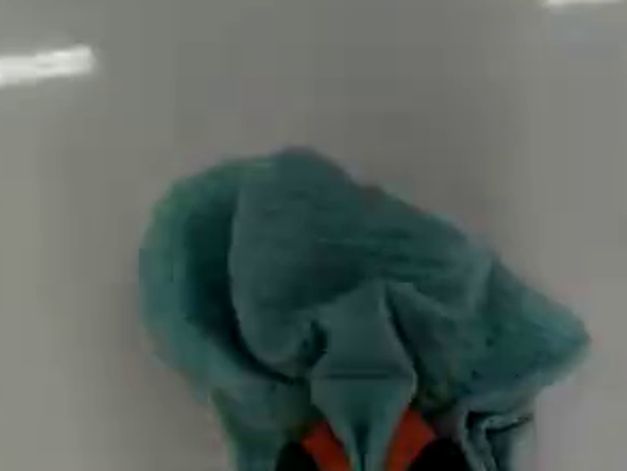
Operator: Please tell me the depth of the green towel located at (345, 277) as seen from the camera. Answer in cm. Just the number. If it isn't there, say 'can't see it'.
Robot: 17.8
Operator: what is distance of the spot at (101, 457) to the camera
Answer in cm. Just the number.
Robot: 21.2
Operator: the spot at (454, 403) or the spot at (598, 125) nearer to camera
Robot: spot at (454, 403)
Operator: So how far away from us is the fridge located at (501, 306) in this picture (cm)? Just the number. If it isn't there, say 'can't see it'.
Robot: can't see it
